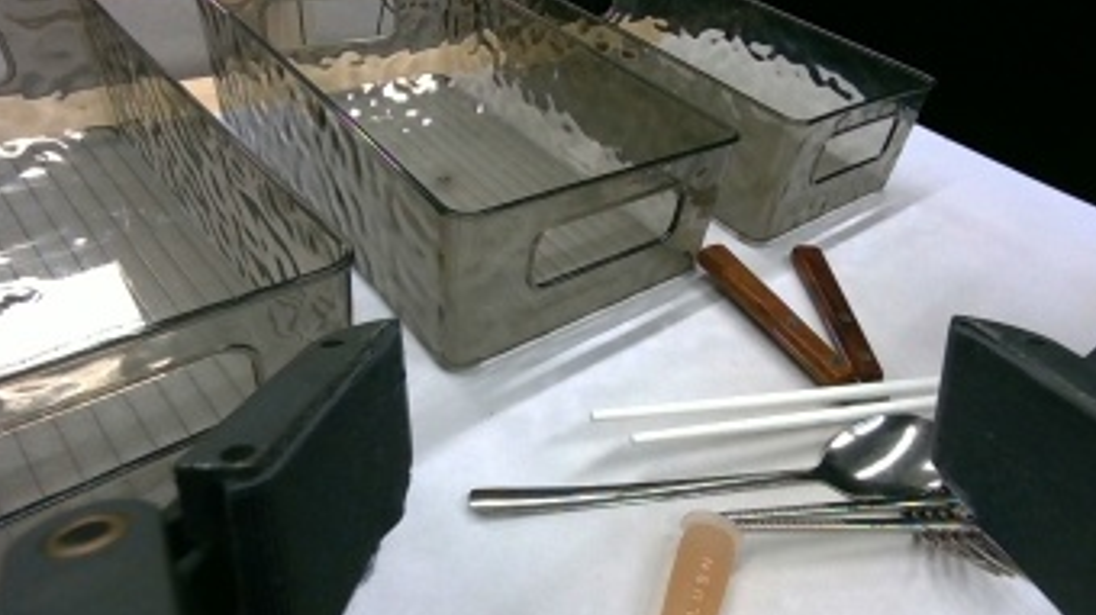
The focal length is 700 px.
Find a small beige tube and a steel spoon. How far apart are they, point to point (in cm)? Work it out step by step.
Small beige tube: pixel (707, 555), depth ≈ 22.0 cm
Steel spoon: pixel (878, 455), depth ≈ 26.5 cm
Offset across the image ≈ 7.4 cm
Depth offset = 26.5 − 22.0 = 4.5 cm
Total distance = √(offset across the image² + depth offset²) = √(7.4² + 4.5²) = 8.7 cm
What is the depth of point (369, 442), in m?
0.081
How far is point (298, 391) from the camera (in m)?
0.075
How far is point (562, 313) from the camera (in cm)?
30.4
